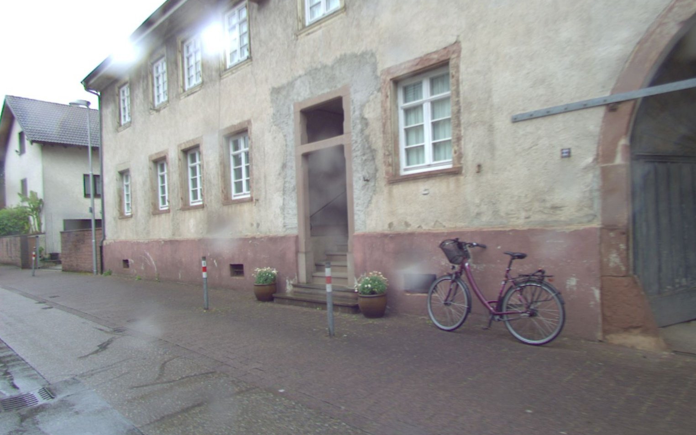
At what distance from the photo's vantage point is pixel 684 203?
211 inches

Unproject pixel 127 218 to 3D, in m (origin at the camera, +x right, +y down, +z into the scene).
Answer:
(-7.33, 0.05, 14.84)

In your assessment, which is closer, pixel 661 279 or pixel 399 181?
pixel 661 279

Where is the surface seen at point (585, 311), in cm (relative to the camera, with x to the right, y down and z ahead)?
(260, 101, 505)

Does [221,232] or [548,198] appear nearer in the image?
[548,198]

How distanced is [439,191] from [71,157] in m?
25.4

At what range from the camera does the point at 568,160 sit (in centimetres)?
531

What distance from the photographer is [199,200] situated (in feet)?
38.3

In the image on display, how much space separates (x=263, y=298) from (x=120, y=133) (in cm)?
1004

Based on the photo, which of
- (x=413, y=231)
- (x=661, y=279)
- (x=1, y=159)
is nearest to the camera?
(x=661, y=279)

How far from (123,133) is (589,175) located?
570 inches

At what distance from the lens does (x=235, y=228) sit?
399 inches

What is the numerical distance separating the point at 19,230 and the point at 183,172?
19958mm

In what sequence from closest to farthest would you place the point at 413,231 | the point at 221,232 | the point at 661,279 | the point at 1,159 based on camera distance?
the point at 661,279
the point at 413,231
the point at 221,232
the point at 1,159

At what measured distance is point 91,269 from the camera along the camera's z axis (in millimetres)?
17372

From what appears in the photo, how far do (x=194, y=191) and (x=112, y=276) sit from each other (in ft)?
19.8

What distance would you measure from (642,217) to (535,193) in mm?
1120

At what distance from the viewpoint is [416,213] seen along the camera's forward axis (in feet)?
22.0

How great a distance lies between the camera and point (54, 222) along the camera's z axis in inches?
960

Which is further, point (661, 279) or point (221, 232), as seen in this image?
point (221, 232)

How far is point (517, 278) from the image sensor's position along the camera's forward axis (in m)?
5.37

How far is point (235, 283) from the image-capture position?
1007 centimetres

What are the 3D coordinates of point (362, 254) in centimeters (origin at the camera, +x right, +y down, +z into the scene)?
(23, 59, 742)
